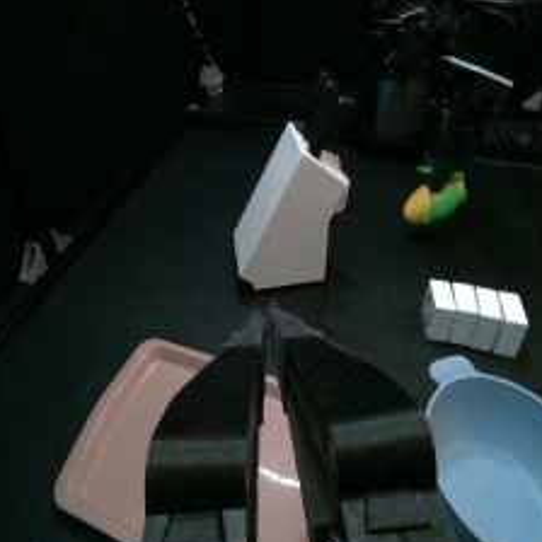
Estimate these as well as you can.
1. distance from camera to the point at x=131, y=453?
36.0 centimeters.
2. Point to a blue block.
I can't see the blue block here.
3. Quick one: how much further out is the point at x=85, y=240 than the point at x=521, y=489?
24.7 centimeters.
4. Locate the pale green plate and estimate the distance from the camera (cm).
I can't find the pale green plate in this picture.
